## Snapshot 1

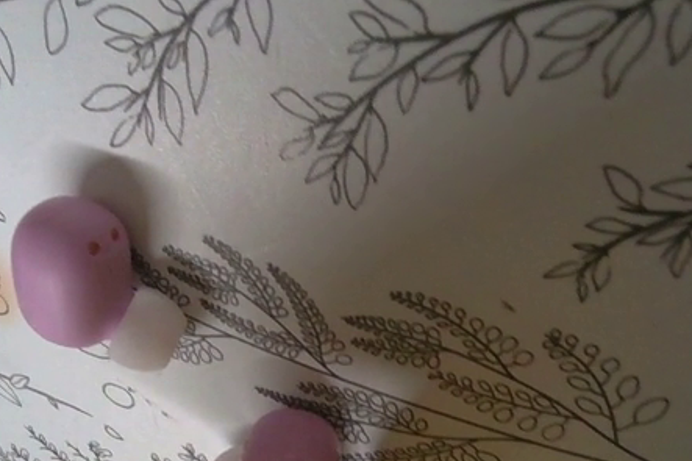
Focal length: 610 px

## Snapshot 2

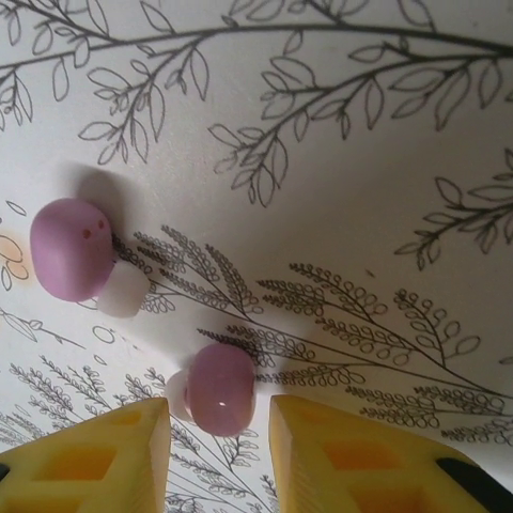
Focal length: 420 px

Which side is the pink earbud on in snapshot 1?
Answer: left
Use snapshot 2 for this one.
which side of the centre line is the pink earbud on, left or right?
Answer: left
